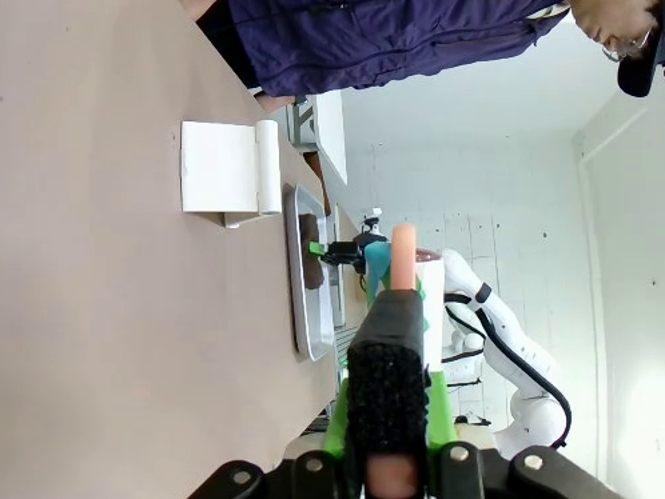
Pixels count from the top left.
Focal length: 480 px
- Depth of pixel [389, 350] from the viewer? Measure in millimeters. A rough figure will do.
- approximately 104 millimeters
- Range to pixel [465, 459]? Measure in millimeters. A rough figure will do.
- approximately 93 millimeters
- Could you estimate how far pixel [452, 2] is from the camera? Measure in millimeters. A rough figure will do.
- approximately 713 millimeters
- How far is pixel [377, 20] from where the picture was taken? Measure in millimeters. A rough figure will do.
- approximately 730 millimeters
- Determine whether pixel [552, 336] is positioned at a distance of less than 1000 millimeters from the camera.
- no
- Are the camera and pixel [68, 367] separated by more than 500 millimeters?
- no
